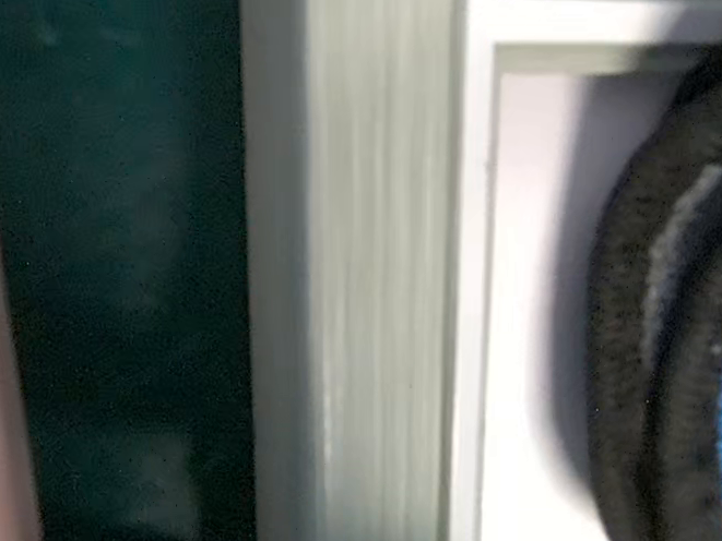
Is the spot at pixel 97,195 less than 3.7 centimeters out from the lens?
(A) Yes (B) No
B

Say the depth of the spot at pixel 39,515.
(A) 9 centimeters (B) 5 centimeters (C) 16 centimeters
A

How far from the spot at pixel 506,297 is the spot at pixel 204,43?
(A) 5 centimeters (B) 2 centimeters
A

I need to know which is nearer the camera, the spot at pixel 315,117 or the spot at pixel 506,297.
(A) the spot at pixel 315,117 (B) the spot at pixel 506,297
A

